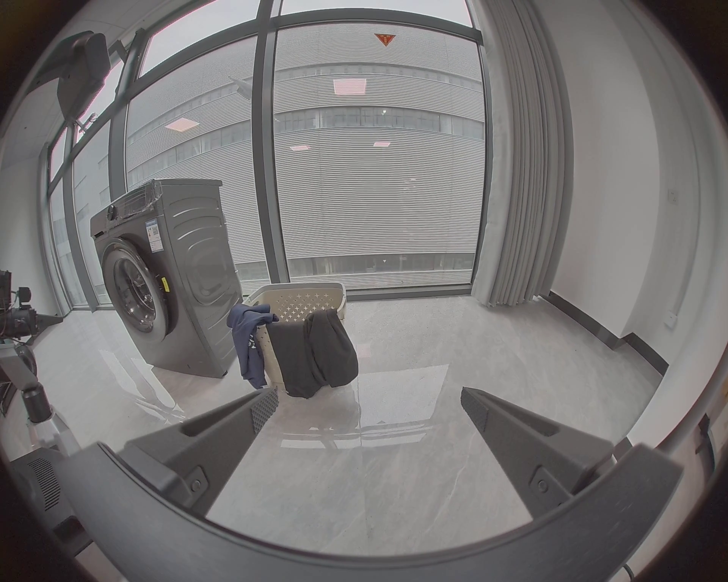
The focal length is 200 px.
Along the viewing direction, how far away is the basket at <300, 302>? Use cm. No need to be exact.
84 centimetres or so.
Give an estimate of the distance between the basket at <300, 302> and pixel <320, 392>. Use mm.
My estimate is 384 millimetres.
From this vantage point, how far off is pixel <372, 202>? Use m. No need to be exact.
Its depth is about 1.21 metres.
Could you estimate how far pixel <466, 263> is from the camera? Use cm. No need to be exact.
Close to 145 centimetres.
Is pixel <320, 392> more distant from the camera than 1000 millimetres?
No.
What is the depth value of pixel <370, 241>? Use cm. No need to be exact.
Pixel <370, 241> sits about 132 centimetres away.
